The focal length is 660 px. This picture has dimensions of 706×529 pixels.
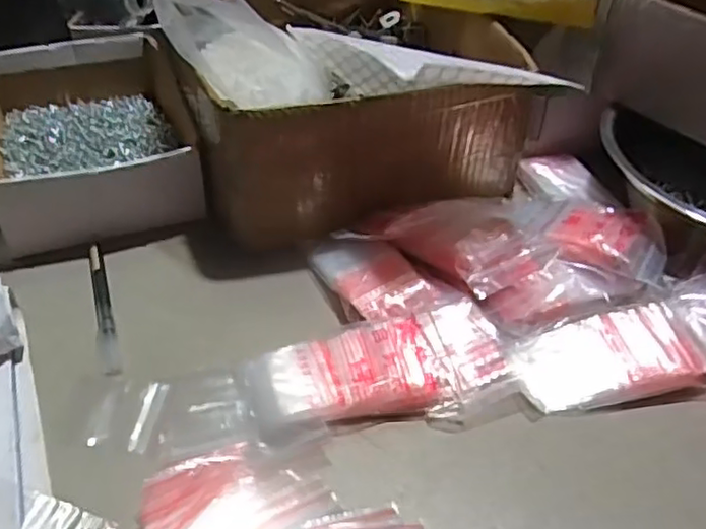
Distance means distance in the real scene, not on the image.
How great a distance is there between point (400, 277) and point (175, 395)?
16.9 cm

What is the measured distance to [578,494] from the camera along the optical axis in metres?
0.37

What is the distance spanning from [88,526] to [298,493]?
0.11m

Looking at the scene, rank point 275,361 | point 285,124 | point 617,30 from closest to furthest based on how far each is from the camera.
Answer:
point 275,361 < point 285,124 < point 617,30

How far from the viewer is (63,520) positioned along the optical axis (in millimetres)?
337

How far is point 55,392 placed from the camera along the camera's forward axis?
1.308 ft

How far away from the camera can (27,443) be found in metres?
0.37

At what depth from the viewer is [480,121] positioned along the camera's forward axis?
1.667ft

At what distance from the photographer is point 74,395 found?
0.40m

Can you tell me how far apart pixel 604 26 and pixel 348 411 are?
15.69 inches

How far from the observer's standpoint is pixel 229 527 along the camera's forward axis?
1.104 feet

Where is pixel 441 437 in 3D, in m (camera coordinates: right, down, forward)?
(0.052, 0.103, 0.397)

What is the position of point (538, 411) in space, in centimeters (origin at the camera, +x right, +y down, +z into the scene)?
(11.3, 9.0, 40.7)

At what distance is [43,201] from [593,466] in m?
0.43

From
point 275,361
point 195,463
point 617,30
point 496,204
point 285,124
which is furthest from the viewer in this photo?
point 617,30

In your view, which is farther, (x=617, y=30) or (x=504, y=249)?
(x=617, y=30)

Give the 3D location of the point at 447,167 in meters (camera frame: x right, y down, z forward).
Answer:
(0.075, -0.078, 0.528)

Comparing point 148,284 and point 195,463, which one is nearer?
point 195,463

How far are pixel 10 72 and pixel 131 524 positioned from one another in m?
0.50

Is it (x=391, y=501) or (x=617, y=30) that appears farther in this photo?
(x=617, y=30)

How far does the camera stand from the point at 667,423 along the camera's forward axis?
41.3 centimetres

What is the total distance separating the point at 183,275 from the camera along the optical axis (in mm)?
493

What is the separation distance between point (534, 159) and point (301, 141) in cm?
25.0
